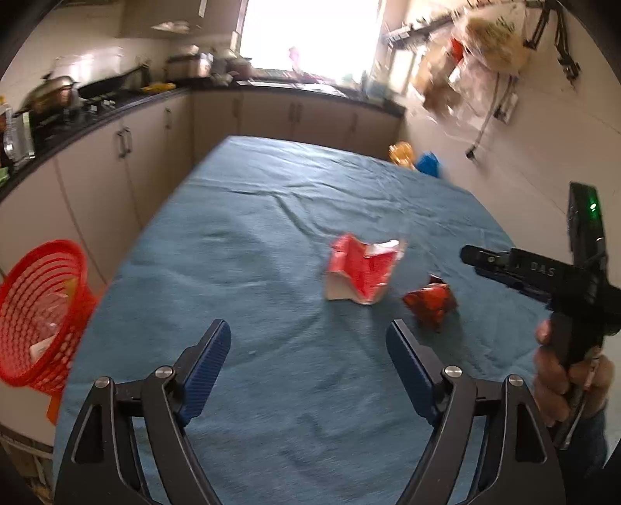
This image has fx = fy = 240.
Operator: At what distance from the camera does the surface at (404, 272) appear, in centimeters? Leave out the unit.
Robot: 26.5
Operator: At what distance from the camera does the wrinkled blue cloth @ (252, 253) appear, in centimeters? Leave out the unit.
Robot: 24.2
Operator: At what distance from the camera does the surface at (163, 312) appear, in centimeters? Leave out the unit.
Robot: 17.0
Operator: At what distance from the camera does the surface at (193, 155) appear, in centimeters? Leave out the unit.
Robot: 150.6
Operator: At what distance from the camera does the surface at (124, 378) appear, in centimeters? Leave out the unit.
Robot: 12.0
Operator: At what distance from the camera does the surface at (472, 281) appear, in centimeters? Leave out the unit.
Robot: 28.2
